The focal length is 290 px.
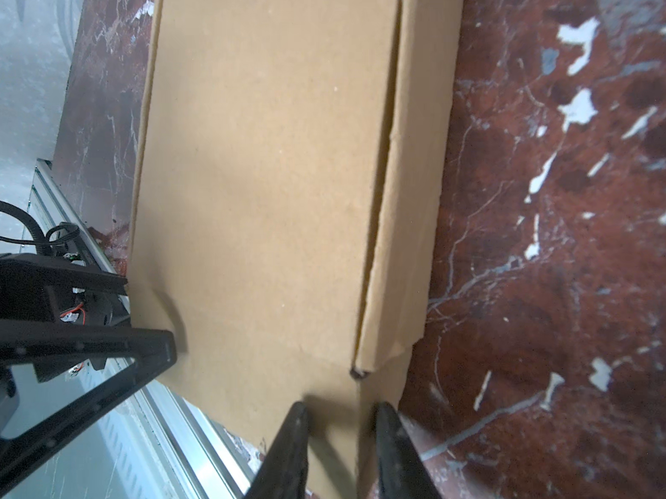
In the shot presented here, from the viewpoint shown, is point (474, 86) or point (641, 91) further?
point (474, 86)

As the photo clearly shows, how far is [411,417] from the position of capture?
0.121 m

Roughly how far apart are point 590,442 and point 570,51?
4.79 inches

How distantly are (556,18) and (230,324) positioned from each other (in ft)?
0.519

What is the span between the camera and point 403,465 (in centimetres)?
6.6

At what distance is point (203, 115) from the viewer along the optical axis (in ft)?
0.412

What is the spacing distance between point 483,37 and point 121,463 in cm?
38.7

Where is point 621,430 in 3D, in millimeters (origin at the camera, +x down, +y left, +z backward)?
(52, -88, -86)

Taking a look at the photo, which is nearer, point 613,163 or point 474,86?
point 613,163

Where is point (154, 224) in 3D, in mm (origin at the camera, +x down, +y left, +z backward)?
(-12, 89, -145)

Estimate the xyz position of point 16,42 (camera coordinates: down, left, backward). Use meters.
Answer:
(-0.284, 0.461, -0.429)

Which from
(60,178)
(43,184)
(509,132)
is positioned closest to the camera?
(509,132)

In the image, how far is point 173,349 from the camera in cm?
13.0

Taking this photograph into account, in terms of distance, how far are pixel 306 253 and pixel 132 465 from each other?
11.14 inches

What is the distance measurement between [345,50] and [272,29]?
36mm

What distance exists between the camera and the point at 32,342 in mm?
100

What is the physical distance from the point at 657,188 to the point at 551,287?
3.9cm

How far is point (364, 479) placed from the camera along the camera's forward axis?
3.44 inches

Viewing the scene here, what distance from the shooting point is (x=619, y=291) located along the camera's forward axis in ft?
0.287

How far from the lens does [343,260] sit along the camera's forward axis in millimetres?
85

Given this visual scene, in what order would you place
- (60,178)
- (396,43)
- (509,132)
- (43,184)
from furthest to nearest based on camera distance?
(43,184) → (60,178) → (509,132) → (396,43)

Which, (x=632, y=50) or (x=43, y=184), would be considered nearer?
(x=632, y=50)

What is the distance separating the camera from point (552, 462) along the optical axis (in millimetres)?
94
